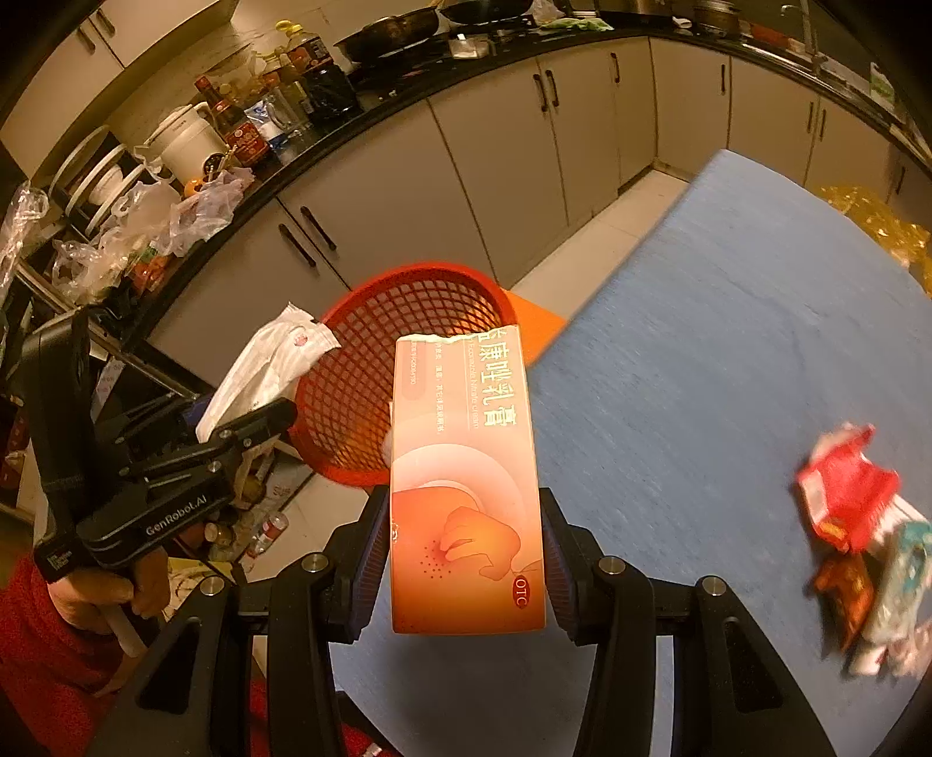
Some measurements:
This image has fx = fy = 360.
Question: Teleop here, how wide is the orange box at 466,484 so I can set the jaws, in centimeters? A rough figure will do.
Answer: 4 cm

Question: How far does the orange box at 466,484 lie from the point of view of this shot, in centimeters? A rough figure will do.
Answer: 10 cm

